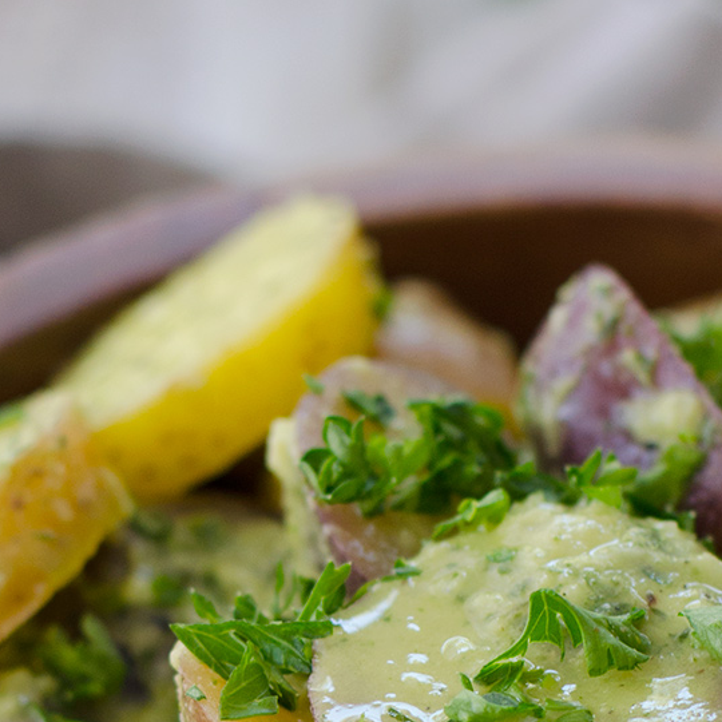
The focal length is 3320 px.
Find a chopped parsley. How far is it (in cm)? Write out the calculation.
Position in the image: (264, 642)
Edges: (221, 693), (346, 576)
Size in pixels = sqrt((346 - 221)**2 + (693 - 576)**2) = 171 px
True size ~ 1.6 cm
Distance = focal length * true size / size in pixels = 3320 * 1.6 / 171 = 31.1 cm
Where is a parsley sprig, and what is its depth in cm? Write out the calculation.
Position in the image: (409, 460)
Edges: (302, 463), (514, 448)
Size in pixels = sqrt((514 - 302)**2 + (463 - 448)**2) = 213 px
True size ~ 2.1 cm
Distance = focal length * true size / size in pixels = 3320 * 2.1 / 213 = 32.7 cm
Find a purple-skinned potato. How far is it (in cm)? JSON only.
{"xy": [646, 415], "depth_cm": 32.8}
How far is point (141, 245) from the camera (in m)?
0.39
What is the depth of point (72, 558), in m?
0.34
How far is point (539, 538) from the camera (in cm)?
31.4
